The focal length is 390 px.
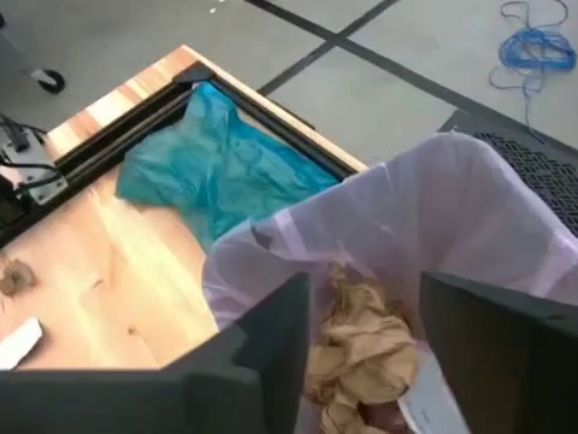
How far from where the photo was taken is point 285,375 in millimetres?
79

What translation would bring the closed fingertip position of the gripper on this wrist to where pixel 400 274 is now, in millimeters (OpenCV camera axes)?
(64, 25, 183)

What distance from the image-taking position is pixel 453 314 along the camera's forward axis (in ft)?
0.262

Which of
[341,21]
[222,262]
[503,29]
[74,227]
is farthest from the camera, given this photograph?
[341,21]

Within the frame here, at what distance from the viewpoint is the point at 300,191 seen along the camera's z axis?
1.731ft

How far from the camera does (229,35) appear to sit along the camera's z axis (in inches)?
88.40

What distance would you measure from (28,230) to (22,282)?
92 mm

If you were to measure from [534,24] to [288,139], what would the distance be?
179.4 centimetres

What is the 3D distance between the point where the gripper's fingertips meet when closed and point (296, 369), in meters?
0.032

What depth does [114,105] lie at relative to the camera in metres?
0.750

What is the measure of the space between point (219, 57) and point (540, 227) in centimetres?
219.0

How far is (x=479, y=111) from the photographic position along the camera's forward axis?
59.86 inches

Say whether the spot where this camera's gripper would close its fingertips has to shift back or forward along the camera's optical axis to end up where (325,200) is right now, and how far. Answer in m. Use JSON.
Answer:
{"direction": "forward", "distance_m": 0.130}

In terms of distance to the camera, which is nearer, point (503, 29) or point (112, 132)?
point (112, 132)

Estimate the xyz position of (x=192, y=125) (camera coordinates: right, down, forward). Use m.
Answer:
(-0.148, -0.140, 0.619)

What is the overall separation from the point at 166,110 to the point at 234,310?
1.777 feet

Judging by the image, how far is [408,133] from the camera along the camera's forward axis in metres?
1.553

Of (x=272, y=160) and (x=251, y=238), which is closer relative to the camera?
(x=251, y=238)

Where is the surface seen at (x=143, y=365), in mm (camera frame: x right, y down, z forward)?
(-167, 173, 468)

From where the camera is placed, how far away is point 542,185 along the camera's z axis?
66.8 cm

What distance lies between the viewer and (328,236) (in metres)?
0.247

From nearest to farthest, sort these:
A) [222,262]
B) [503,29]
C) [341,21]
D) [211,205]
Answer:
[222,262] → [211,205] → [503,29] → [341,21]

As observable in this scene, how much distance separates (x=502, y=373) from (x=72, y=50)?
2971 millimetres

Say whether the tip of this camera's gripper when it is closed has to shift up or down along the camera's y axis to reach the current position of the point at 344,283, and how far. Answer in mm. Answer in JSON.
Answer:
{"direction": "down", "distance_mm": 30}

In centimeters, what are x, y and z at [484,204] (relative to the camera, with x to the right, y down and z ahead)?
(12.4, -0.8, 23.5)

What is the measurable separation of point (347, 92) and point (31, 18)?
2400mm

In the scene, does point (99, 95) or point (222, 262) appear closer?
point (222, 262)
